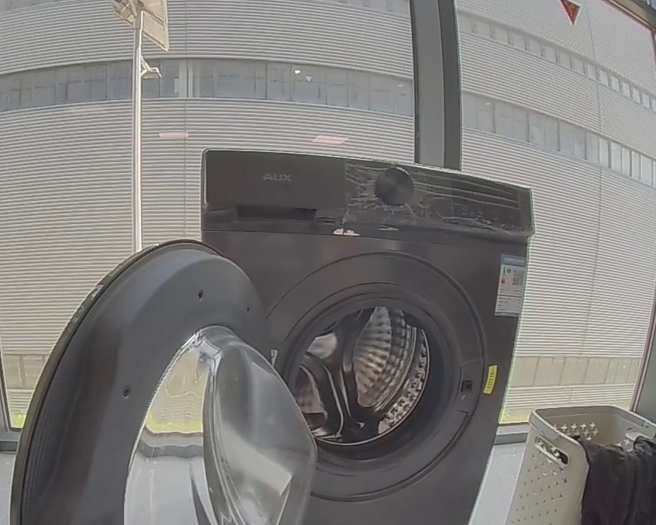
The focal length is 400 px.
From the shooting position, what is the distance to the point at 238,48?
123.5cm

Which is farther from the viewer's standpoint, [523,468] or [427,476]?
[523,468]

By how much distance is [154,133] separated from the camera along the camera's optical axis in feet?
3.835

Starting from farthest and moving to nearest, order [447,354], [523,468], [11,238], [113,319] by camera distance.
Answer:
1. [11,238]
2. [523,468]
3. [447,354]
4. [113,319]

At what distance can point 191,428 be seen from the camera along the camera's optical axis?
0.973 feet

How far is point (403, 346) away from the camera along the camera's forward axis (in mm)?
719

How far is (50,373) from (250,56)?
1.274 meters

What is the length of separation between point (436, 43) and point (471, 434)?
1168mm

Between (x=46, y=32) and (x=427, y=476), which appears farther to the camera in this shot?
(x=46, y=32)

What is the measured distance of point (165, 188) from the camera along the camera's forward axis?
1.183 meters

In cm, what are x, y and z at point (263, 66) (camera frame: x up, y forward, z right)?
(63.0, 126.0, -17.5)

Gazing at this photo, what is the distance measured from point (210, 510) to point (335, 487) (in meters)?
0.463

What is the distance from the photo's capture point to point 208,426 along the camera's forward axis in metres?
0.311

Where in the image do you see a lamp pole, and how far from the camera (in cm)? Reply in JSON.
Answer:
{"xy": [135, 139], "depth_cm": 114.1}

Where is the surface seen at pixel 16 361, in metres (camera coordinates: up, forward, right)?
(-0.292, 1.042, -1.022)

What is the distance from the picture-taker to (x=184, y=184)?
1200 mm

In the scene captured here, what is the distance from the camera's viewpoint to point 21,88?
1.041 metres

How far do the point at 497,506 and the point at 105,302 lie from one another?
128.7 centimetres
